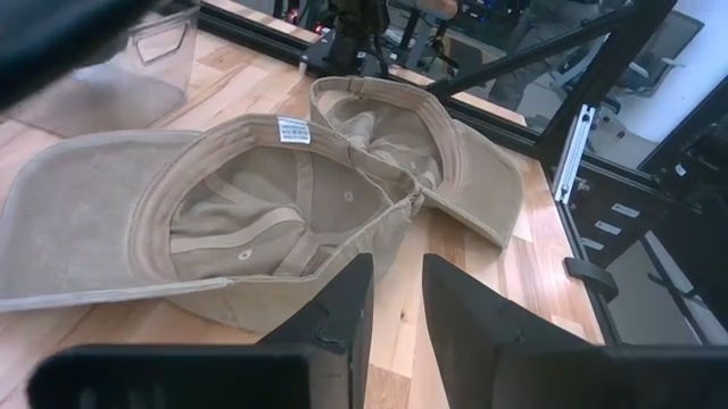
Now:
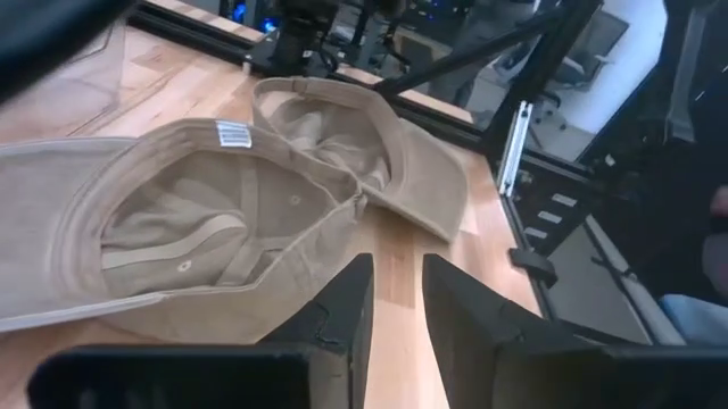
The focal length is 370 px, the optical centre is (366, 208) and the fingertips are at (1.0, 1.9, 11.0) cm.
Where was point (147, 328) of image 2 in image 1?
[209, 312]
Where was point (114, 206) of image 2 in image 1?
[182, 195]
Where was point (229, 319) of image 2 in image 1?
[287, 308]
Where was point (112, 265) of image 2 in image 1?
[179, 250]
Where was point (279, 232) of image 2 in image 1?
[333, 228]
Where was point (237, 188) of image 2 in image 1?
[293, 183]
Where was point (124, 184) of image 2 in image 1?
[191, 175]
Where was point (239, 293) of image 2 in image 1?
[298, 284]
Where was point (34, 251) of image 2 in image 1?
[114, 233]
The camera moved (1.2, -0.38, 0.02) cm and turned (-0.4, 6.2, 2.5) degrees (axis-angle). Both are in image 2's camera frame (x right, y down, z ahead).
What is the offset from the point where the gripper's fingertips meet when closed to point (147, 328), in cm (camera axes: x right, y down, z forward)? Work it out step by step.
Same point in image 1: (209, 312)
Lens distortion: small, but the parallax is too slight for a reliable depth
Estimated depth ≈ 22.7 cm
Right of the camera ≈ -13.6 cm
Down from the camera ≈ 7.5 cm
From the fingertips = (right, down, depth) - fingertips = (-13.6, 7.5, 22.7) - (1.0, 1.9, 11.0) = (-14.6, 5.6, 11.7) cm
Between the fingers? no
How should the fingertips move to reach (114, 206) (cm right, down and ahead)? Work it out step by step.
Same point in image 1: (182, 195)
Lens distortion: small, but the parallax is too slight for a reliable depth
Estimated depth ≈ 26.4 cm
Right of the camera ≈ -18.2 cm
Down from the camera ≈ -0.2 cm
From the fingertips = (right, down, depth) - fingertips = (-18.2, -0.2, 26.4) - (1.0, 1.9, 11.0) = (-19.2, -2.1, 15.4) cm
Between the fingers? no
